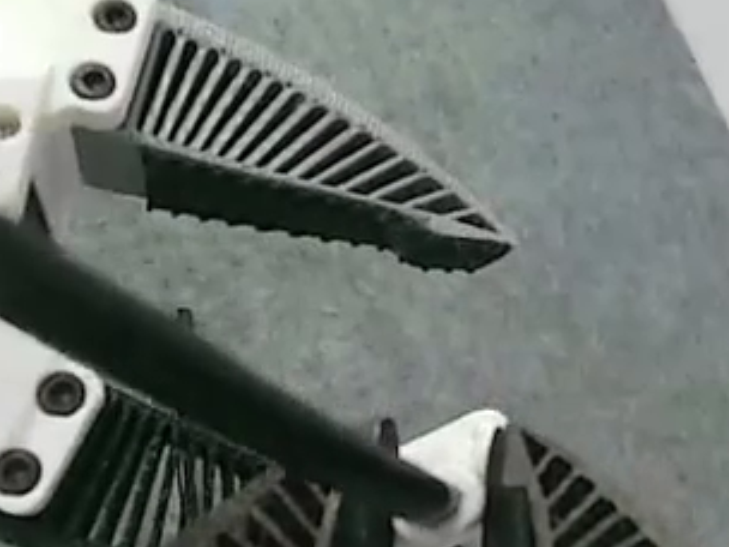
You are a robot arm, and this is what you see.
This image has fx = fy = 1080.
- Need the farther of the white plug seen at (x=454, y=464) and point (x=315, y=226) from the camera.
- point (x=315, y=226)
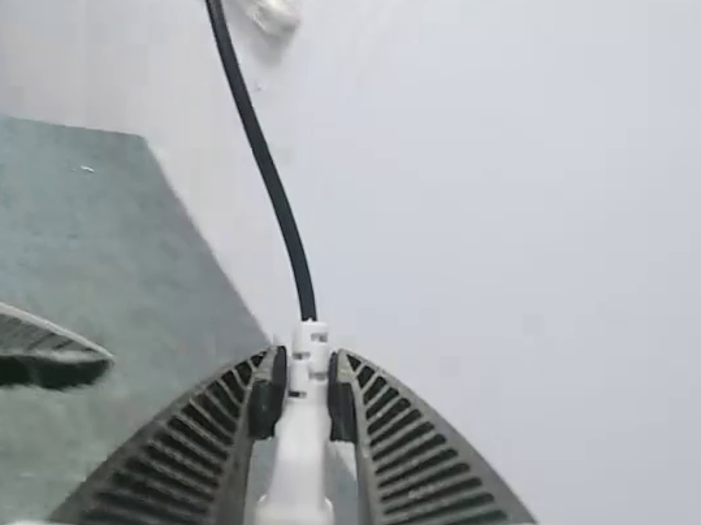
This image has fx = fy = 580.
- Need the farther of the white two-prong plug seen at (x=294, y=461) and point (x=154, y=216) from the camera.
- point (x=154, y=216)
